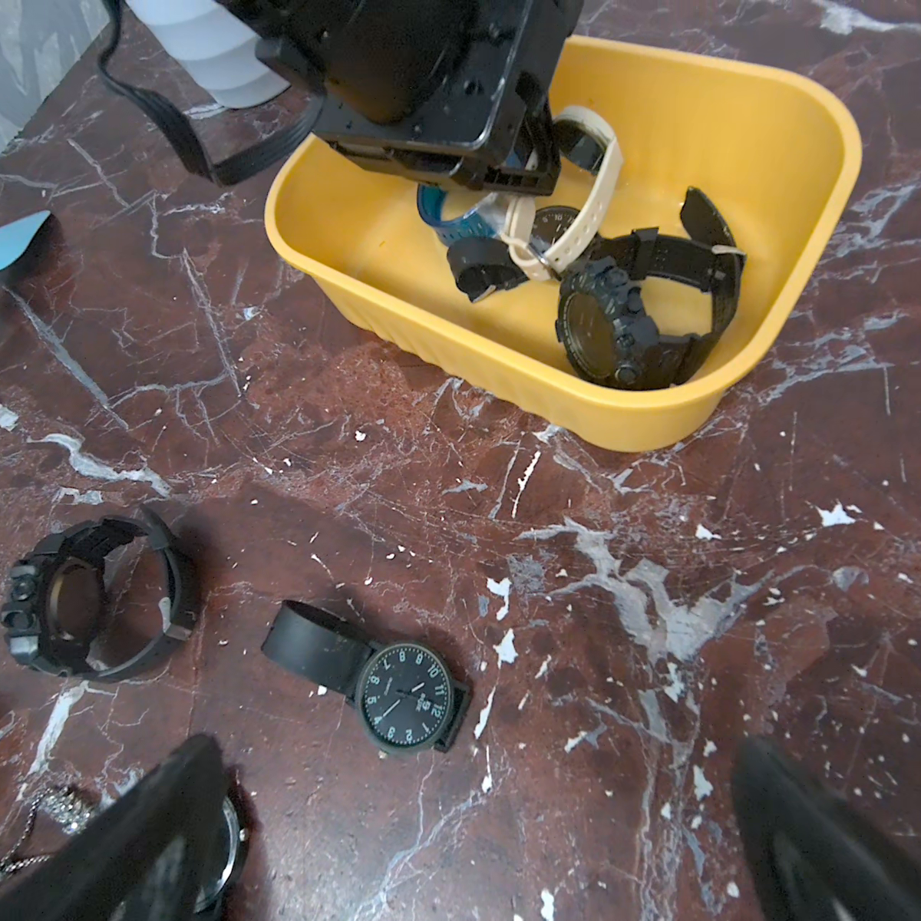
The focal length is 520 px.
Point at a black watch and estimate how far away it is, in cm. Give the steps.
Pixel: (395, 682)
Edge pixels: (270, 631), (460, 726)
Apparent size = √((460 - 270)² + (726 - 631)²) = 212 px
Real size ≈ 8.6 cm
Depth = focal length × real size / apparent size = 520 × 8.6 / 212 = 21.1 cm
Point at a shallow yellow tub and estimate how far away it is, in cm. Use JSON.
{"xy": [748, 132], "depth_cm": 23.5}
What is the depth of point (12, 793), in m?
0.244
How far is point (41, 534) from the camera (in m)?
0.301
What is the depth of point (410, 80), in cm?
16.4
